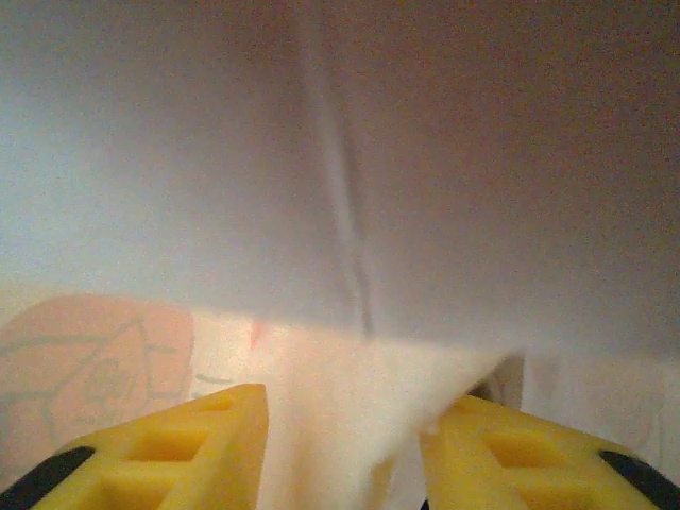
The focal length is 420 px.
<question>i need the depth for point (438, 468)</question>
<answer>approximately 78 mm</answer>
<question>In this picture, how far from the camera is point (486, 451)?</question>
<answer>approximately 64 mm</answer>
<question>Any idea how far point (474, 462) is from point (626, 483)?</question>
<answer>approximately 20 mm</answer>
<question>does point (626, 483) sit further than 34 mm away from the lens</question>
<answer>yes</answer>
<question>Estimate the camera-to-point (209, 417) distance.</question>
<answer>approximately 74 mm</answer>
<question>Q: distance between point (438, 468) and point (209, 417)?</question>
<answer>approximately 43 mm</answer>
